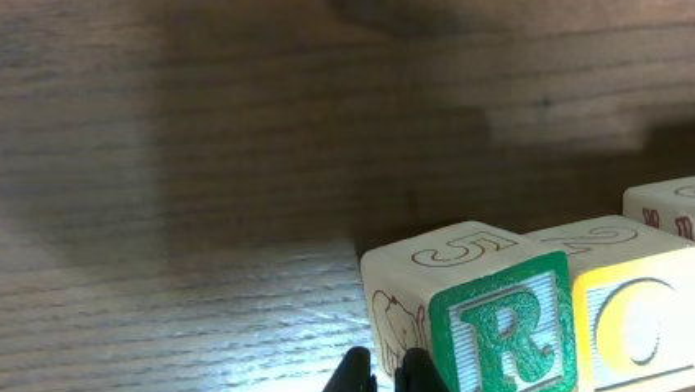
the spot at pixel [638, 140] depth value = 12.6 cm.
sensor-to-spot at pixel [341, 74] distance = 11.7 cm.
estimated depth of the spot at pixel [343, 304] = 12.6 cm.
